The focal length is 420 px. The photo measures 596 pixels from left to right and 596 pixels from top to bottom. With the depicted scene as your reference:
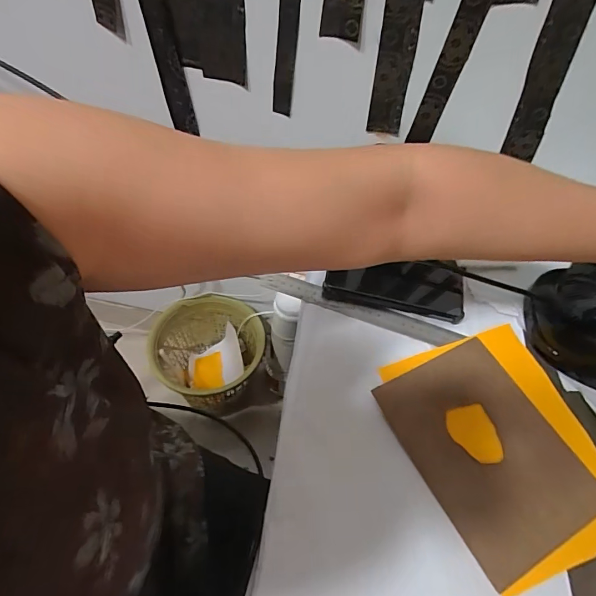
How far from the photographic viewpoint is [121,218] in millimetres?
183

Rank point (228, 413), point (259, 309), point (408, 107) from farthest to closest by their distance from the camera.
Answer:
point (228, 413)
point (259, 309)
point (408, 107)

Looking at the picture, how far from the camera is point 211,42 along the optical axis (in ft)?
1.81

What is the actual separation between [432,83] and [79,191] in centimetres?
50.0

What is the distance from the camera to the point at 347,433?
1.337 feet

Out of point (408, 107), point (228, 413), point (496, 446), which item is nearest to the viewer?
point (496, 446)

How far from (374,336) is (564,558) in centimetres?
25.7

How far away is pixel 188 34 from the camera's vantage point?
0.55m

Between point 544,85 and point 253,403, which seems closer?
point 544,85

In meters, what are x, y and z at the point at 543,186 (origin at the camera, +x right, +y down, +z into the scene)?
(0.170, -0.077, 0.288)

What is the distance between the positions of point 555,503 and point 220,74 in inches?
25.12

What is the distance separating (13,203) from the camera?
0.15 metres

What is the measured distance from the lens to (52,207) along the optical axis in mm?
166

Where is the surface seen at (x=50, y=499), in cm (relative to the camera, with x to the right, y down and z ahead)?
(-11.2, 9.1, 18.8)

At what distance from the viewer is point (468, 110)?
54.0cm

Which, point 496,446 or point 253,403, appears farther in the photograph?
point 253,403

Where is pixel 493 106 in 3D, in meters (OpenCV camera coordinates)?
(0.250, -0.245, 0.532)

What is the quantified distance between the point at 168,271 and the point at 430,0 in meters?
0.44

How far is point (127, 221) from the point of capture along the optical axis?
0.608 ft

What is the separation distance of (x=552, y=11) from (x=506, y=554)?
53.8 centimetres

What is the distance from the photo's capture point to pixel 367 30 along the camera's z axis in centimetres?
48.9

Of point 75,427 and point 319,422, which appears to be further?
point 319,422

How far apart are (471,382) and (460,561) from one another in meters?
0.17
